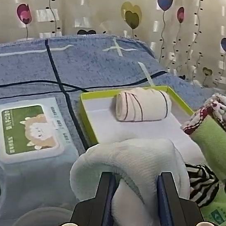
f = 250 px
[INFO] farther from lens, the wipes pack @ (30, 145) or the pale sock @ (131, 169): The wipes pack
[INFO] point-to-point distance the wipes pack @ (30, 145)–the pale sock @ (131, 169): 6 inches
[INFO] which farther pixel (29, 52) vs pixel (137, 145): Pixel (29, 52)
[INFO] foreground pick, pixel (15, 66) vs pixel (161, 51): Pixel (15, 66)
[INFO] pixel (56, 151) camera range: 9 inches
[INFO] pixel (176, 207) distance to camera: 3 inches
